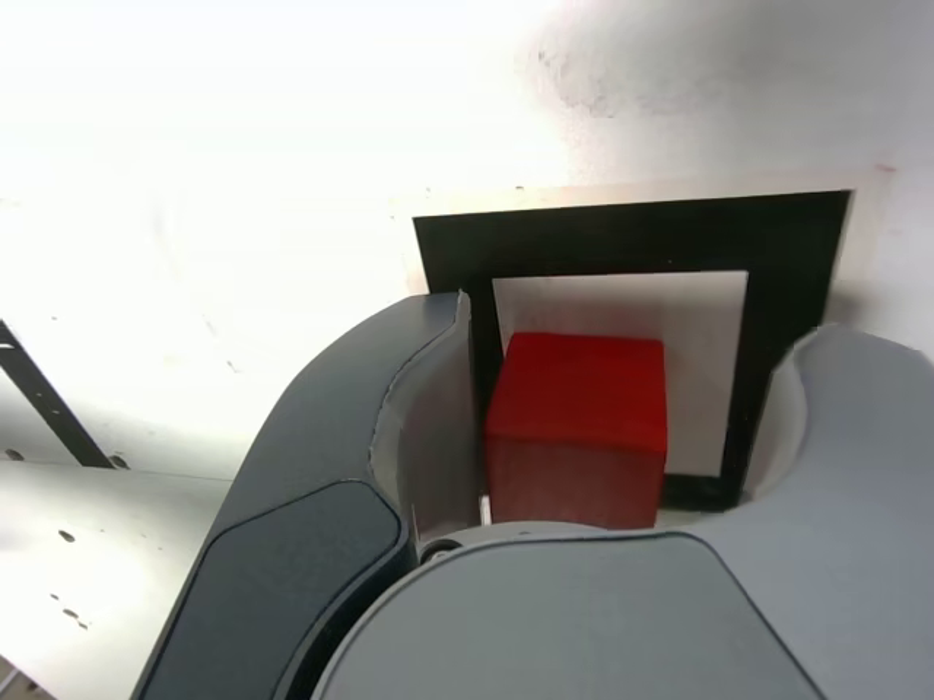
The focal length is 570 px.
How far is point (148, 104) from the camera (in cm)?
14.2
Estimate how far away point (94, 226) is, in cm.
17.1
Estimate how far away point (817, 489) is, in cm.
6.4
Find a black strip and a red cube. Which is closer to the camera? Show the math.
Black strip: pixel (69, 436), depth ≈ 24.8 cm
Red cube: pixel (575, 430), depth ≈ 12.2 cm
Comparison: 12.2 < 24.8
Answer: red cube
